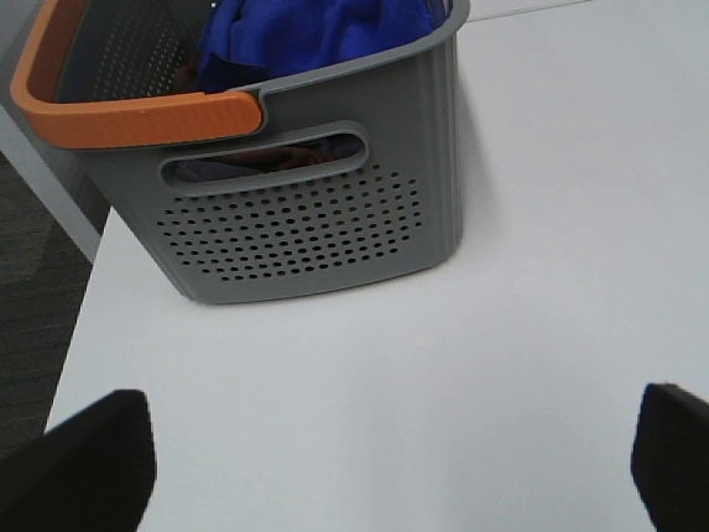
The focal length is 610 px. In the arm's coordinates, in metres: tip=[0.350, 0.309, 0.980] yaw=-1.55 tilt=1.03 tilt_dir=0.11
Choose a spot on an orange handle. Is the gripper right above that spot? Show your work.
Orange handle: pixel (137, 118)
Where the gripper would land: below the picture
Gap right in the picture ≈ -0.141 m
Gap up in the picture ≈ 0.206 m
Picture right, in the arm's axes = (cos(yaw), sin(yaw)) = (cos(-1.55), sin(-1.55)) = (0.021, -1.000)
Picture up, in the arm's axes = (-sin(yaw), cos(yaw)) = (1.000, 0.021)
Move = gap right × picture right + gap up × picture up = -0.141 × (0.021, -1.000) + 0.206 × (1.000, 0.021) = (0.203, 0.145) m
Goal = tip + move = (0.350, 0.309) + (0.203, 0.145) = (0.553, 0.454) m
Distance to move = √(0.203² + 0.145²) = 0.249 m
Lined up (within 0.02 m)? 0.249 ≥ 0.02, so no
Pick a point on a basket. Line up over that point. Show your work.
Basket: pixel (298, 228)
Where the gripper would land: below the picture
Gap right in the picture ≈ -0.084 m
Gap up in the picture ≈ 0.220 m
Picture right, in the arm's axes = (cos(yaw), sin(yaw)) = (cos(-1.55), sin(-1.55)) = (0.021, -1.000)
Picture up, in the arm's axes = (-sin(yaw), cos(yaw)) = (1.000, 0.021)
Move = gap right × picture right + gap up × picture up = -0.084 × (0.021, -1.000) + 0.220 × (1.000, 0.021) = (0.218, 0.089) m
Goal = tip + move = (0.350, 0.309) + (0.218, 0.089) = (0.568, 0.398) m
Distance to move = √(0.218² + 0.089²) = 0.235 m
Already lined up (within 0.02 m)? 0.235 ≥ 0.02, so no
